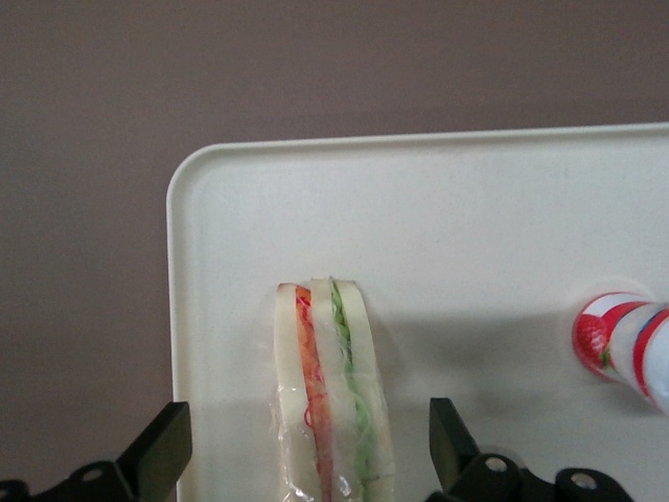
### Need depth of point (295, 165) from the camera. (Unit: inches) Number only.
9.5

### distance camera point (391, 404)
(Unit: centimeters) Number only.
23.8

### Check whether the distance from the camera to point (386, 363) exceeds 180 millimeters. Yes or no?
Yes.

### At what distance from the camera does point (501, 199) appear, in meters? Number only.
0.234

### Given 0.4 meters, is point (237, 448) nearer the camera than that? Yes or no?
Yes.

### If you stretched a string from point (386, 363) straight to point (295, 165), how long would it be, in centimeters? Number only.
12.9

